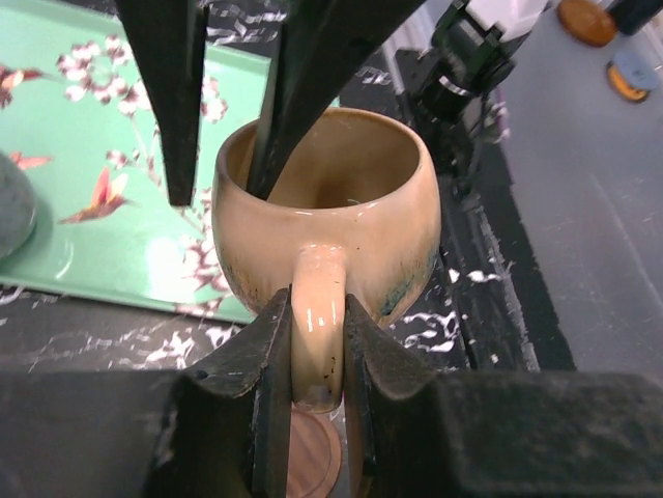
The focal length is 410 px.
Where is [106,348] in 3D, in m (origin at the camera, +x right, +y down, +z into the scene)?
(-0.181, 0.080, 0.336)

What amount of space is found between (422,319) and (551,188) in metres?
0.277

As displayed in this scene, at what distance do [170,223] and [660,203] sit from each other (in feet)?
2.139

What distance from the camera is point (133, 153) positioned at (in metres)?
0.403

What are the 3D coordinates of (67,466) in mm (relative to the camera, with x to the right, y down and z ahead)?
(-19, 16, 30)

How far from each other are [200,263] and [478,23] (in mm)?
354

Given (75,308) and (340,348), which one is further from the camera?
(75,308)

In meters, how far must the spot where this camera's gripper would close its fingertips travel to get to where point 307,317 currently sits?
0.033

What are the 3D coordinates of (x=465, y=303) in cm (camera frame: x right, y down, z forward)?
(15.1, 5.5, 43.4)

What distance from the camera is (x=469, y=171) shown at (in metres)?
0.493

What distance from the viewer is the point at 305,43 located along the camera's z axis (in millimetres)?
105

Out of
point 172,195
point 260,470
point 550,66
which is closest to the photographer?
point 260,470

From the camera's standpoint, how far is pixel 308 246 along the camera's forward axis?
136 millimetres

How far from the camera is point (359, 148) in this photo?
0.649ft

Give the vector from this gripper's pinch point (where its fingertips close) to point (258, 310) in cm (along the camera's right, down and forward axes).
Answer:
(-2.4, 0.5, 1.3)

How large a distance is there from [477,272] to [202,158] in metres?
0.321

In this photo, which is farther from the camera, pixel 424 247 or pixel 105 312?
pixel 105 312

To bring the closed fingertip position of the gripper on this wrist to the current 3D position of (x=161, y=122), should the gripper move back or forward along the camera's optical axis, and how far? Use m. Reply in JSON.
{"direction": "back", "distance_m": 0.032}

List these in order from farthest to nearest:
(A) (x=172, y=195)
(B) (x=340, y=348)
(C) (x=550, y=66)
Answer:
(C) (x=550, y=66) > (A) (x=172, y=195) > (B) (x=340, y=348)

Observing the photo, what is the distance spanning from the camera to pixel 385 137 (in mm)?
186

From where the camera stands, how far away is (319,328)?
0.116 meters

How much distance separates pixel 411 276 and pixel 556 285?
395 millimetres

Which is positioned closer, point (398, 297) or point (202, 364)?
point (202, 364)

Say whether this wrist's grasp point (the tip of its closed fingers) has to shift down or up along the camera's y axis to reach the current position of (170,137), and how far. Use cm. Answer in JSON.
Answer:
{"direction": "up", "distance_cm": 5.3}

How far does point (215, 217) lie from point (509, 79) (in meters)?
0.593

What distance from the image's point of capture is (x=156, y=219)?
38.3cm

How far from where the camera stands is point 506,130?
55.1 cm
